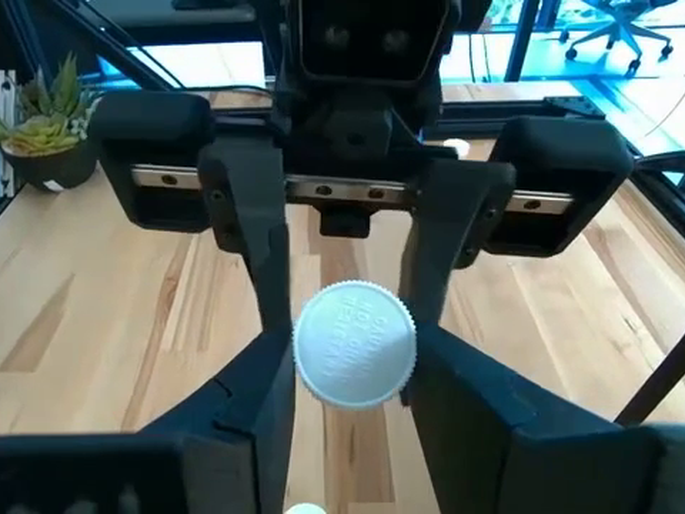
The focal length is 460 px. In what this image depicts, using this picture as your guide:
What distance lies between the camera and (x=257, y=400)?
0.217 ft

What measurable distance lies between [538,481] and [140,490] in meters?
0.044

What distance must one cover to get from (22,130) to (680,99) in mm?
3171

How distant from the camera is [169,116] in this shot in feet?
0.522

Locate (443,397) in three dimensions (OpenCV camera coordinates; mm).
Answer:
(17, 24, 81)

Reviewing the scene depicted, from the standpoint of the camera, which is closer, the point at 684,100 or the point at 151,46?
the point at 151,46

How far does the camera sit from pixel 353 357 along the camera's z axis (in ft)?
0.307

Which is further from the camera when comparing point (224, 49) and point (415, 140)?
point (224, 49)

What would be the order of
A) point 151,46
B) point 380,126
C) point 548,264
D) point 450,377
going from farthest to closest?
point 151,46 → point 548,264 → point 380,126 → point 450,377

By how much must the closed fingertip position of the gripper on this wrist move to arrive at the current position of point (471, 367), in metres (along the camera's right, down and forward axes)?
(0.019, 0.000, -0.030)

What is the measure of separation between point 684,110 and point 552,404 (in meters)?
3.214

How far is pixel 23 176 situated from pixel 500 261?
524 mm

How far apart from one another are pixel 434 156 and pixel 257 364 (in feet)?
0.411

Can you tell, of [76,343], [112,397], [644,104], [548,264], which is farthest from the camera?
[644,104]

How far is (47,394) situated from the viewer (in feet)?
1.079

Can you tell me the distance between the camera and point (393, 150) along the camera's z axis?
0.174 meters

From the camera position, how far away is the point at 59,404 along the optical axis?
0.322 meters

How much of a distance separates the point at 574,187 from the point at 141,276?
1.221 ft

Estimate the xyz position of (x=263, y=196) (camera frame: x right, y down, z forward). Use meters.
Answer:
(-0.028, -0.021, 0.159)

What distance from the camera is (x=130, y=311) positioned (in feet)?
1.283

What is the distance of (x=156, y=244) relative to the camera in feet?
1.494

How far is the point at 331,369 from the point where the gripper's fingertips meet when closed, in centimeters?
1.8

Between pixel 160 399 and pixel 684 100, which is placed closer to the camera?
pixel 160 399

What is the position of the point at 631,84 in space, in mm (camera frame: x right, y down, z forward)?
(1703, -1019, 2838)

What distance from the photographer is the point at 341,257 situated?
0.450 m

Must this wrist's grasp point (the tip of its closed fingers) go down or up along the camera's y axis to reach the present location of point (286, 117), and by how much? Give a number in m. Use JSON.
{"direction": "up", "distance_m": 0.070}

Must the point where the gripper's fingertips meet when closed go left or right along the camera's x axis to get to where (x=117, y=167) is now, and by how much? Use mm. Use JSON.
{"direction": "left", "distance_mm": 88}
